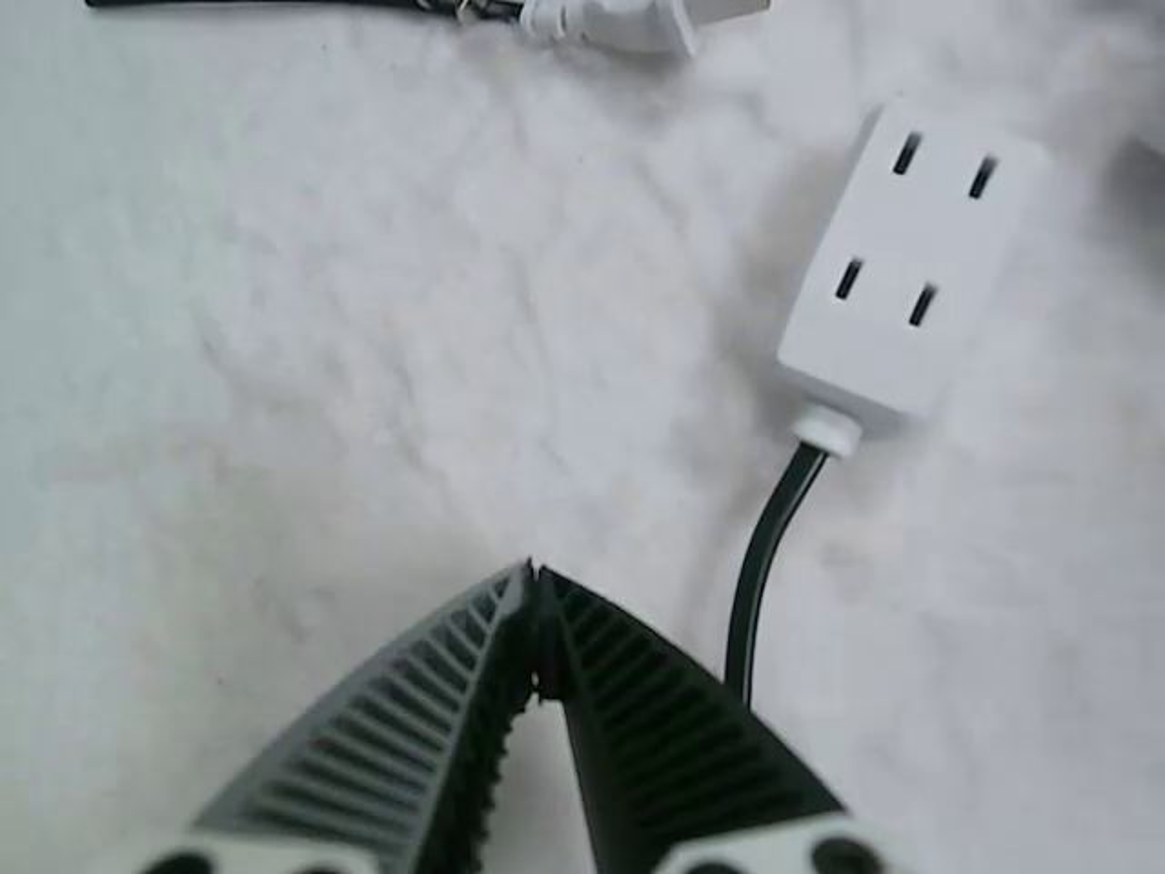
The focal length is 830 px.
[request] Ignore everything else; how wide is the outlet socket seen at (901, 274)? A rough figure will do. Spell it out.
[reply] twenty-four millimetres
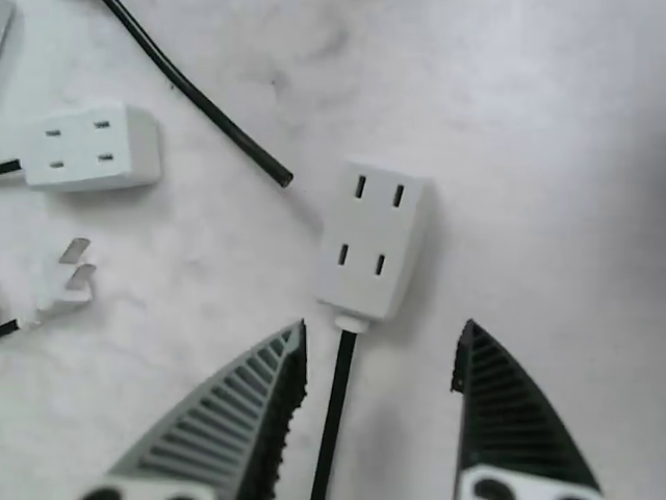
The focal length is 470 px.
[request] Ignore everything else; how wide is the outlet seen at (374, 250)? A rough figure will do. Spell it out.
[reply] thirty millimetres
